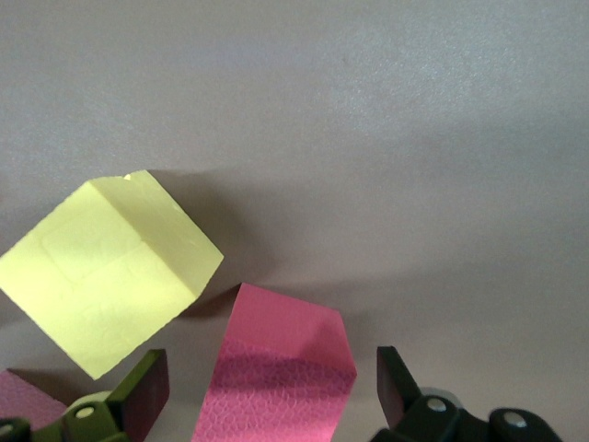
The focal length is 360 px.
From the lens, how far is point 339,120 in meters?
0.185

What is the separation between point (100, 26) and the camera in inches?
6.92

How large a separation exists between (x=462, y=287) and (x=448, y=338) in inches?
1.28

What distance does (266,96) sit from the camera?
0.183m

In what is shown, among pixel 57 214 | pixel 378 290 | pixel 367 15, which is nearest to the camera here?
pixel 57 214

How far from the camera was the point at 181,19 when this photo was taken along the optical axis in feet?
0.575

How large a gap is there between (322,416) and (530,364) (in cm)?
14.4

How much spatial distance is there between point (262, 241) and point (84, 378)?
0.140m

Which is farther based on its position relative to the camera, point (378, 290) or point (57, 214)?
point (378, 290)

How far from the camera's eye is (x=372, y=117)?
0.185m

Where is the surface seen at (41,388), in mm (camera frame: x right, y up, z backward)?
(-156, -102, -217)

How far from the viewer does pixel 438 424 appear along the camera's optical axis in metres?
0.095

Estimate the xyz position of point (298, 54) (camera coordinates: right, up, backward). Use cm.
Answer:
(0.1, 8.4, -17.9)

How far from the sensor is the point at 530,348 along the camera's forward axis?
0.697ft

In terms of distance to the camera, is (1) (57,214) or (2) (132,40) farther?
(2) (132,40)

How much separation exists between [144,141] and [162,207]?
0.137 ft

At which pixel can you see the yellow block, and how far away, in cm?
(106,267), 13.9 cm

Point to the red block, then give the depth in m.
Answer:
(281,368), 0.150 m

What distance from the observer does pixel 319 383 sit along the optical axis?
0.152 meters
